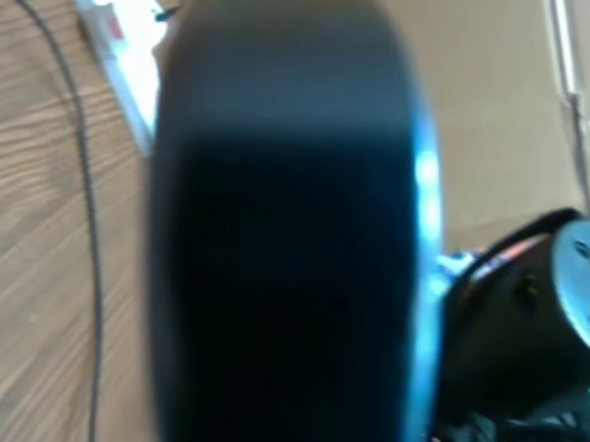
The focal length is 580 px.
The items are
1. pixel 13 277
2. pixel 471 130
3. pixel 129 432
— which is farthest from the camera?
pixel 471 130

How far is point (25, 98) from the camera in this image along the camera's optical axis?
45.8 cm

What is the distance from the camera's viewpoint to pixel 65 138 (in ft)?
1.610

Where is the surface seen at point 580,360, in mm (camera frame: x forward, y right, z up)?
(172, 84, -42)

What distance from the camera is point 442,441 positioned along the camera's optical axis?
0.217 meters

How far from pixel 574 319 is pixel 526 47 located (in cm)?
75.3

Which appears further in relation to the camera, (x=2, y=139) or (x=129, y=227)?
(x=129, y=227)

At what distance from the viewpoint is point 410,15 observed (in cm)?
84.4

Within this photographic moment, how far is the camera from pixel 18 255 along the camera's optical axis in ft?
1.385

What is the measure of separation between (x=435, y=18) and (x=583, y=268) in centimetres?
73.0

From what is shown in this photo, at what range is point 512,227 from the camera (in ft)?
3.069

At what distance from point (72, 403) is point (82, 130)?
23.5cm

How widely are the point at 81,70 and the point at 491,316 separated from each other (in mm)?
455

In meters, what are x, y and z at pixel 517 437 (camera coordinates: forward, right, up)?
(0.224, 0.087, -0.084)

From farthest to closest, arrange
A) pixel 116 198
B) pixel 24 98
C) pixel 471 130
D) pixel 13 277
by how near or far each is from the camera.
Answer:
pixel 471 130 > pixel 116 198 > pixel 24 98 > pixel 13 277

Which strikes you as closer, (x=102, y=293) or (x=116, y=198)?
(x=102, y=293)

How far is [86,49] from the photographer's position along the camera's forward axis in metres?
0.539

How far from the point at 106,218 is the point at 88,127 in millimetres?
83

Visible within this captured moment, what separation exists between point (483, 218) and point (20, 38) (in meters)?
0.721

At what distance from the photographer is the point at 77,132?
50.6 cm

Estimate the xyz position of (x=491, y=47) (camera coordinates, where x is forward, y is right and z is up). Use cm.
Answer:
(83.8, 27.7, 24.6)

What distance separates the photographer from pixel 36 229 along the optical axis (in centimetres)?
44.2
